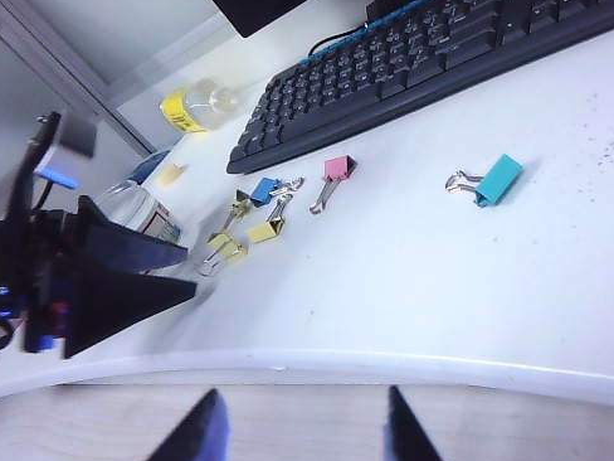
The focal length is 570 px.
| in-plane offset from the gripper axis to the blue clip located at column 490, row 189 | 6.9 cm to the right; 7.4 cm down |
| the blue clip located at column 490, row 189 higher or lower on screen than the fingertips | higher |
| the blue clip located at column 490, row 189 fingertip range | 20.3 cm |
